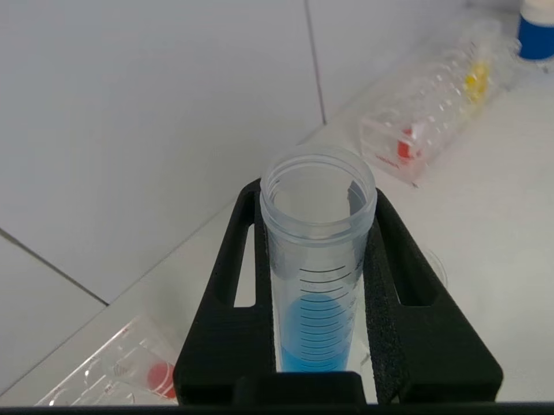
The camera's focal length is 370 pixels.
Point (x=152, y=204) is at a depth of 43.3 centimetres.
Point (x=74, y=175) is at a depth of 35.2 centimetres.
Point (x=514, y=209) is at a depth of 44.2 centimetres.
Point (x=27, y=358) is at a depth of 42.3 centimetres.
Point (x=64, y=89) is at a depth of 31.3 centimetres.
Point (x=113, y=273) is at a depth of 44.1 centimetres.
